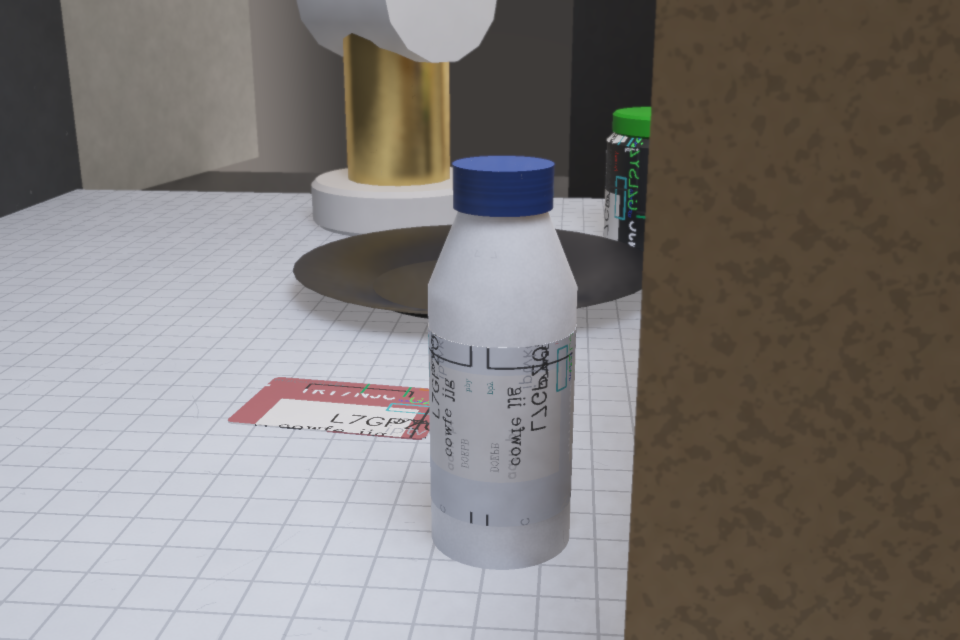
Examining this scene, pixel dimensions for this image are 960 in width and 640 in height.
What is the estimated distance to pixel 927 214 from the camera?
14.2 centimetres

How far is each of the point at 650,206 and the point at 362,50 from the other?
624 millimetres

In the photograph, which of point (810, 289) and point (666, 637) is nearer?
point (810, 289)

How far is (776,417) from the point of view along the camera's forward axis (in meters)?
0.155

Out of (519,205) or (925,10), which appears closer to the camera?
(925,10)

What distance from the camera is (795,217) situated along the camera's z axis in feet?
0.477

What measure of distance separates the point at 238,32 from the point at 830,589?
217.22 inches

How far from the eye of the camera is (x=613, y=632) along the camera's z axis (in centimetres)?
27.9

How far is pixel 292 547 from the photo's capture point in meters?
0.322

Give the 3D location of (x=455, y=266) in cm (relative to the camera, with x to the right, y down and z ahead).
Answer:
(-0.7, -1.6, 29.1)

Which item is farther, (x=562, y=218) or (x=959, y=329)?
(x=562, y=218)

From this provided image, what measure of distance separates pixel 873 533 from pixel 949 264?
0.044 meters

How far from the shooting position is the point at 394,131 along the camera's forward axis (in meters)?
0.746

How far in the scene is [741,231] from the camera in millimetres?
147

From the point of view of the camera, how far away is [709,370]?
6.09 inches

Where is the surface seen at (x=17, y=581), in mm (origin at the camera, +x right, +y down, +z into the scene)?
(-140, 79, 303)

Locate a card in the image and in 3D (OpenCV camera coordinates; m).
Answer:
(339, 408), at (-0.060, 0.038, 0.431)
